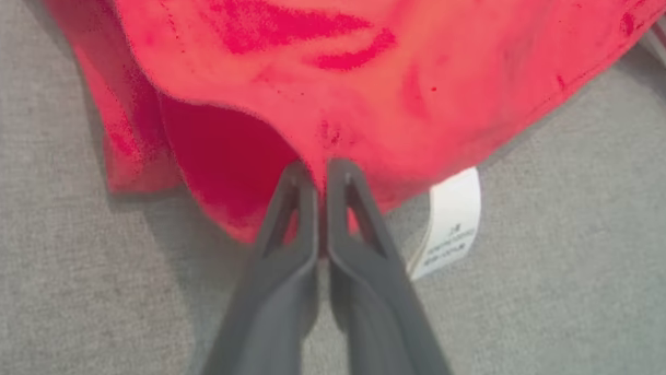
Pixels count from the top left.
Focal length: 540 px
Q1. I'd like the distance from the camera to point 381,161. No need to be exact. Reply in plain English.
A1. Point 381,161 sits 0.13 metres from the camera.

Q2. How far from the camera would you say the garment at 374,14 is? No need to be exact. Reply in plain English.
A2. The garment at 374,14 has a depth from the camera of 0.16 metres.

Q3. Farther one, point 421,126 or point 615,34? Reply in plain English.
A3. Depth comparison of point 421,126 and point 615,34: the farther is point 615,34.

